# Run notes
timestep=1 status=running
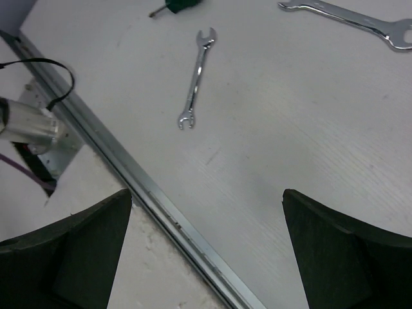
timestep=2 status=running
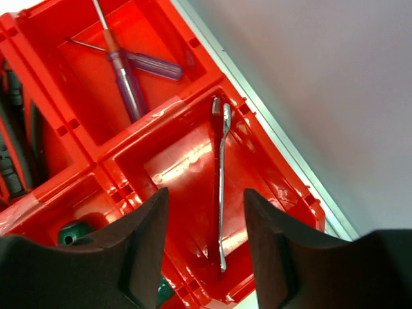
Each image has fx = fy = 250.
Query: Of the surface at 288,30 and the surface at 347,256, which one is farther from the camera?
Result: The surface at 288,30
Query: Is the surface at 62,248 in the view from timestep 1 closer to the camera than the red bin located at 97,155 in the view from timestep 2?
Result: Yes
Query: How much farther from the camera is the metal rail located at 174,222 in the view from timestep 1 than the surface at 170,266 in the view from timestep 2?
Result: 155 millimetres
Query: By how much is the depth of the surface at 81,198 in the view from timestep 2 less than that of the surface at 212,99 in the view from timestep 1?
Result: 99 millimetres
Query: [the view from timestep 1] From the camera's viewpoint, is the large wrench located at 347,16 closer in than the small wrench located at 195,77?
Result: Yes
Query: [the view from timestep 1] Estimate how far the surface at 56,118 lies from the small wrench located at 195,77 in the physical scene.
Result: 261 millimetres
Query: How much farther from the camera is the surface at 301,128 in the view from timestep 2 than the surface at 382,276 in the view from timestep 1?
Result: 198 millimetres
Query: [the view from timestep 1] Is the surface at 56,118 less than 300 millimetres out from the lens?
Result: No
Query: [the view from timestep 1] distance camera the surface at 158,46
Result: 392 millimetres
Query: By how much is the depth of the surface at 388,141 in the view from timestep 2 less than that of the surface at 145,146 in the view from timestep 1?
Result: 206 millimetres
